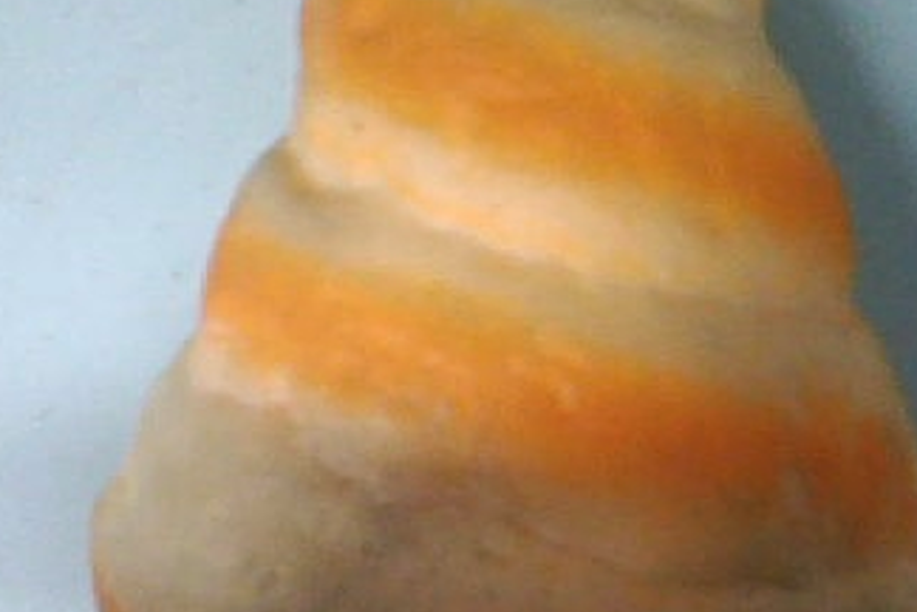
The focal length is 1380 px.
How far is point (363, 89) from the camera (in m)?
0.114
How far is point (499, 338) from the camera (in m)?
0.108
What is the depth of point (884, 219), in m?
0.160
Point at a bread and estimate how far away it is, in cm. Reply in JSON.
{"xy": [527, 451], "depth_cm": 10.7}
